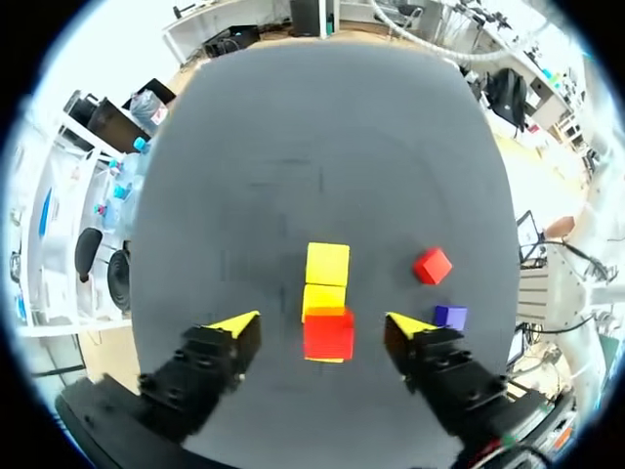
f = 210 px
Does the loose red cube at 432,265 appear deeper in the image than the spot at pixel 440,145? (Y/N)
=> N
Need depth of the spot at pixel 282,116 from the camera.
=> 10.9 in
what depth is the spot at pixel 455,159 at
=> 10.2 in
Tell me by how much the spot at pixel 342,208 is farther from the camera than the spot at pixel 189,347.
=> 7.4 in
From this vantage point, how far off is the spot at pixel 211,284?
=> 9.4 in
